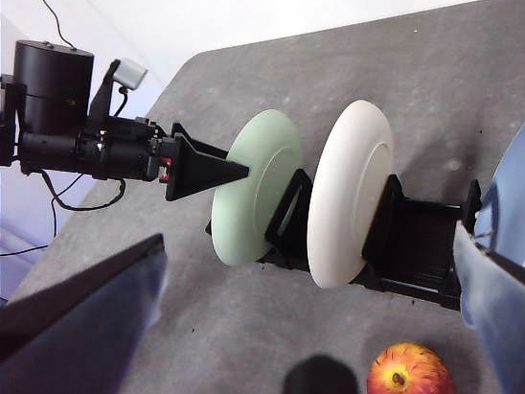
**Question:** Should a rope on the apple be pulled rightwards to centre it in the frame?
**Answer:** no

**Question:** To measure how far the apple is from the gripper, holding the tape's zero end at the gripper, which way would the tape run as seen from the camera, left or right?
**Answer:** right

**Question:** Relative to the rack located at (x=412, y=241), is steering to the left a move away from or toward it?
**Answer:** away from

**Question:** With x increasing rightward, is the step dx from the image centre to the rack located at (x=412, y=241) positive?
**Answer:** yes

